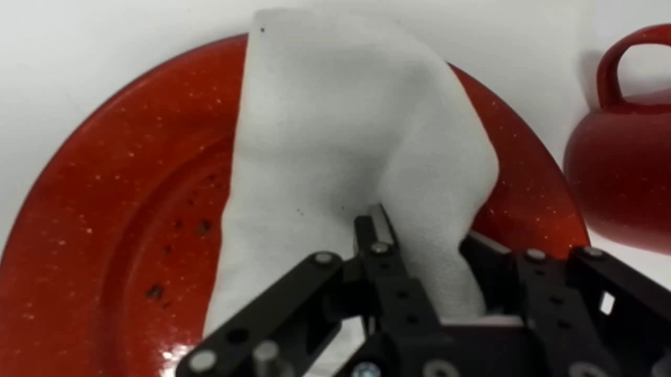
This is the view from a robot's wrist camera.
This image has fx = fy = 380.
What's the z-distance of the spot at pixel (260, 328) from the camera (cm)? 8.9 centimeters
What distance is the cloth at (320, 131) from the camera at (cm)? 15.9 centimeters
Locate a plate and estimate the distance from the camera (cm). (131, 193), 16.4 centimeters
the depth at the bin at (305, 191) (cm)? no bin in this image
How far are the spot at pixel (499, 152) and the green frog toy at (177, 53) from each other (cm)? not found
